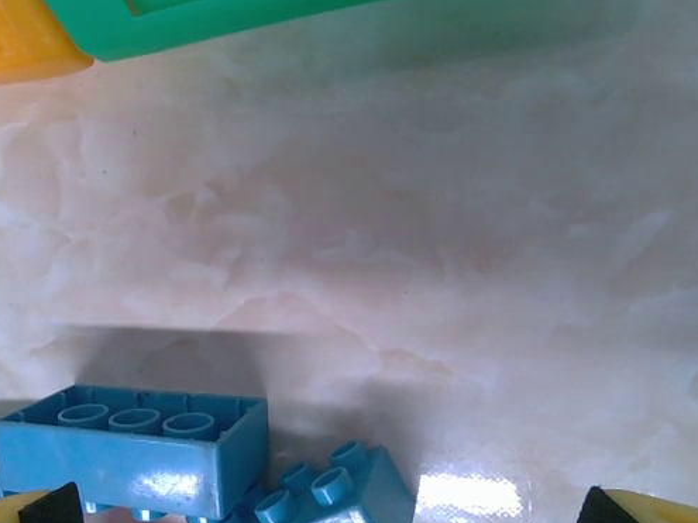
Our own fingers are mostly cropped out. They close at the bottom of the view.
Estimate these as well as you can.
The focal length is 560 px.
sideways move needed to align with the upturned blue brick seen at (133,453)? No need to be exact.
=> Just about 5 centimeters left.
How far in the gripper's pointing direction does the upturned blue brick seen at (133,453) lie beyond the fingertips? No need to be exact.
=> Something like 3 centimeters.
